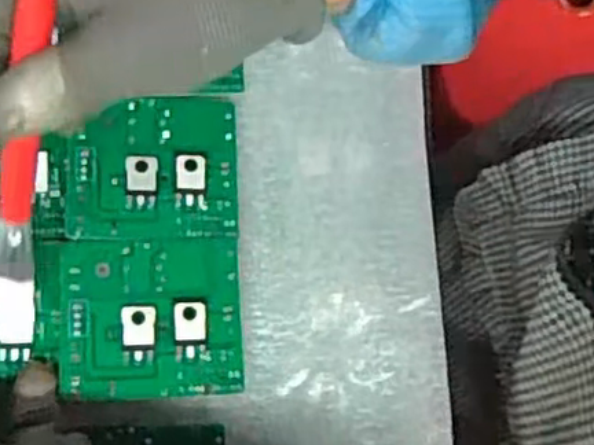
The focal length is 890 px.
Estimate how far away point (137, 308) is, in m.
0.41
